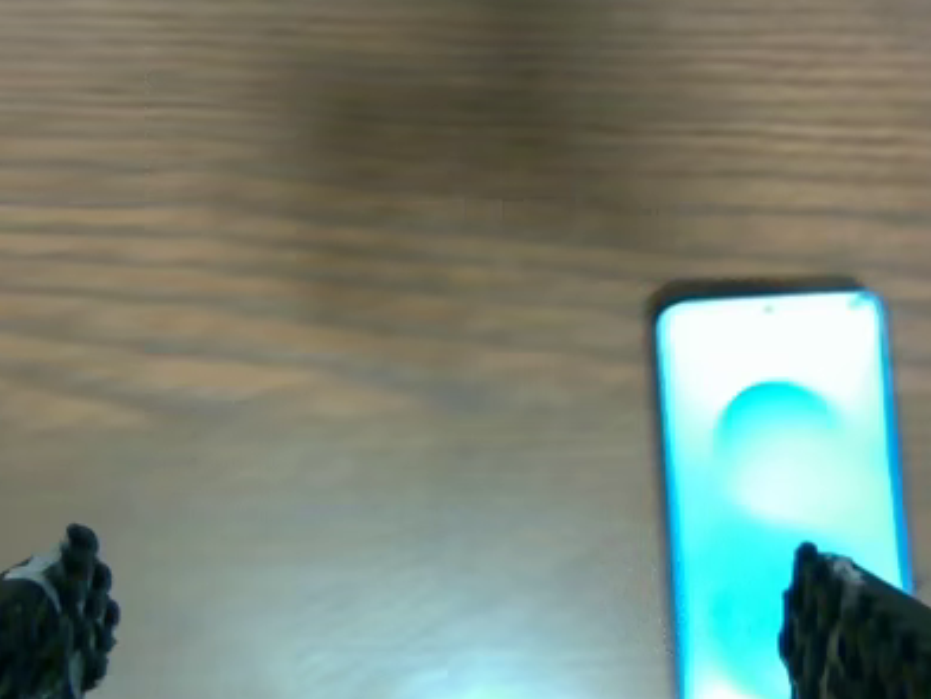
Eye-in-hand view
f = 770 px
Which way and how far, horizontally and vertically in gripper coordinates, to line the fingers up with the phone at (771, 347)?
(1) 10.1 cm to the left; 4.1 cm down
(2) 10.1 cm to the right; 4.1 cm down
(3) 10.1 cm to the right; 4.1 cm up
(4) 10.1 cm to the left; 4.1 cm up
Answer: 2
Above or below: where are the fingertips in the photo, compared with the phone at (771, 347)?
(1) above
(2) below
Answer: 2
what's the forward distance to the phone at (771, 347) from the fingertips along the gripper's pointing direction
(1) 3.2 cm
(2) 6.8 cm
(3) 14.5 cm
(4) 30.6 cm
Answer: 3
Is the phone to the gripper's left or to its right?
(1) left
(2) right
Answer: 2
